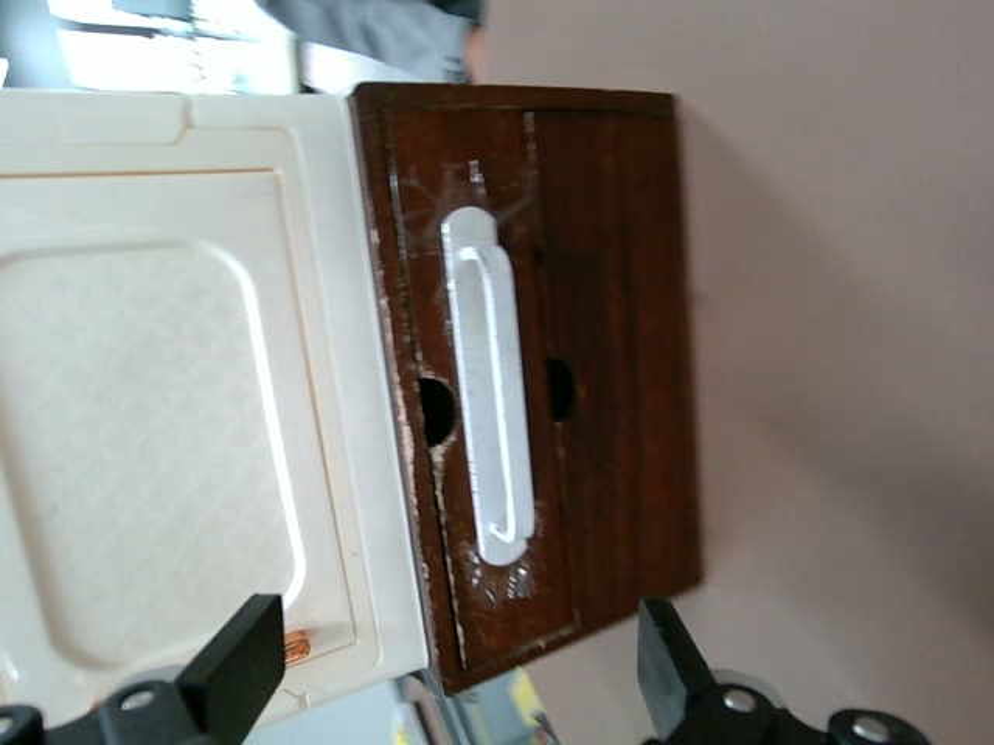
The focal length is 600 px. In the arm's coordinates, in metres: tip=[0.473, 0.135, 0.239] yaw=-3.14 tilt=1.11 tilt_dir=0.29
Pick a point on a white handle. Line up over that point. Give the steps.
White handle: pixel (477, 264)
Spot straight below the gripper: (965, 387)
Error right in the picture ~ -0.174 m
Error up in the picture ~ 0.037 m
Picture right, in the arm's axes = (cos(yaw), sin(yaw)) = (cos(-3.14), sin(-3.14)) = (-1.000, -0.002)
Picture up, in the arm's axes = (-sin(yaw), cos(yaw)) = (0.002, -1.000)
Move = error right * picture right + error up * picture up = -0.174 * (-1.000, -0.002) + 0.037 * (0.002, -1.000) = (0.174, -0.037) m
New position = tip + move = (0.473, 0.135) + (0.174, -0.037) = (0.647, 0.098) m
Distance to move = sqrt(0.174**2 + (-0.037)**2) = 0.178 m
Already lined up (within 0.02 m)? 0.178 >= 0.02, so no
